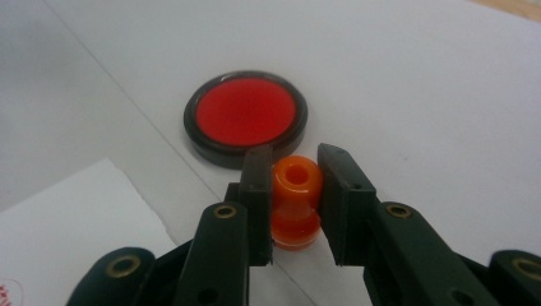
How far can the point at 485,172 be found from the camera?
140mm

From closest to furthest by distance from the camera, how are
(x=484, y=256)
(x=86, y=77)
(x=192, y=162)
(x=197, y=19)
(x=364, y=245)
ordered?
(x=364, y=245), (x=484, y=256), (x=192, y=162), (x=86, y=77), (x=197, y=19)

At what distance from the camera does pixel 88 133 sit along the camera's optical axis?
16.3 cm

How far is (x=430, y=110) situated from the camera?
170mm

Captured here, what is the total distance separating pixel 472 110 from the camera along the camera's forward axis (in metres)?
0.169

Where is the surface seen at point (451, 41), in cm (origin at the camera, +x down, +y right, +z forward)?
(-8.9, 14.4, 21.9)

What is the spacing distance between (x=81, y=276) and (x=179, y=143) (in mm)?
76

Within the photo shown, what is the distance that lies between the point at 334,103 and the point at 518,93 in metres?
0.120

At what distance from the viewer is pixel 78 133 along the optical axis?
6.43 inches

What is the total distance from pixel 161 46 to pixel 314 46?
0.122m

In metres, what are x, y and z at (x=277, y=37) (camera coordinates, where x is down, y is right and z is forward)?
(-0.094, 0.006, 0.226)

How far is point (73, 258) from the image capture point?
0.385ft

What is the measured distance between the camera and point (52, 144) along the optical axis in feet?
0.519

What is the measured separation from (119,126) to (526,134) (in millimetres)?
236

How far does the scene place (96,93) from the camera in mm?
186

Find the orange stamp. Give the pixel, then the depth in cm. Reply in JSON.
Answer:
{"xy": [294, 203], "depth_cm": 8.6}

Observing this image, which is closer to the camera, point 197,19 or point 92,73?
point 92,73
